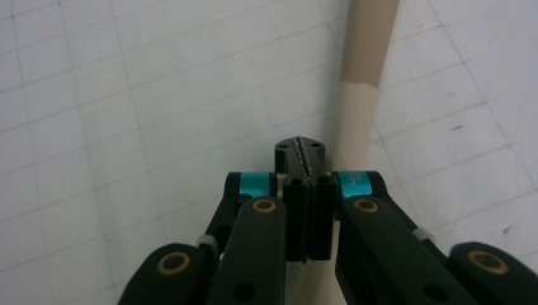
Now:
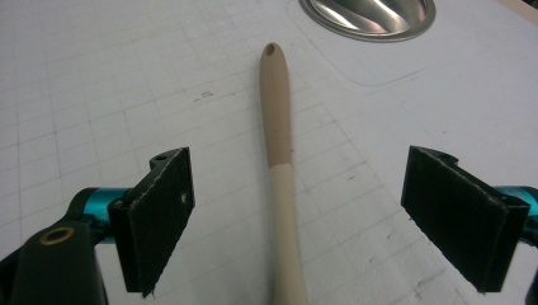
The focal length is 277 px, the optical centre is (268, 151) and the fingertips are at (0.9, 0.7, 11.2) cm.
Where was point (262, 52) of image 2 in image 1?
out of view
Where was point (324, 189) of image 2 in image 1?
[406, 141]
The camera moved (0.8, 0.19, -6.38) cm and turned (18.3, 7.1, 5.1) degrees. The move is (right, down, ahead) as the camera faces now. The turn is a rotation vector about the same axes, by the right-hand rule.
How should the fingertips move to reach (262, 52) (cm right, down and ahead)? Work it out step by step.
In image 1: out of view, so can't triangulate
Depth ~ 24.9 cm
Right of the camera = (x - centre x) * depth / focal length = (262 - 268) * 24.9 / 277 = -0.5 cm
Down from the camera = (y - centre y) * depth / focal length = (52 - 151) * 24.9 / 277 = -8.9 cm
From the fingertips = (right, down, depth) - fingertips = (-0.5, -8.9, 24.9) - (0.9, 0.7, 11.2) = (-1.4, -9.6, 13.7) cm
Would closing now pinch that exact spot? no
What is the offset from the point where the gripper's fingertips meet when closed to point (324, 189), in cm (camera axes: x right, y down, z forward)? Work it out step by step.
In image 1: (406, 141)
Lens distortion: small
Without the rotation = (406, 141) rotated by (-18.3, -7.1, -5.1) degrees = (372, 219)
Parallax in x = 372 - 324 = 48 px
Pixels from centre = 372 - 268 = 104 px
Depth = (focal length * move right - pixels from centre * move ahead) / parallax = (277 * 0.8 - 104 * (-6.38)) / 48 = (221.6 - (-663.52)) / 48 = 885.12 / 48 = 18.4 cm
Right of the camera = (x - centre x) * depth / focal length = (324 - 268) * 18.4 / 277 = 3.7 cm
Down from the camera = (y - centre y) * depth / focal length = (189 - 151) * 18.4 / 277 = 2.5 cm
From the fingertips = (right, down, depth) - fingertips = (3.7, 2.5, 18.4) - (0.9, 0.7, 11.2) = (2.8, 1.8, 7.2) cm
Would closing now pinch that exact spot? no
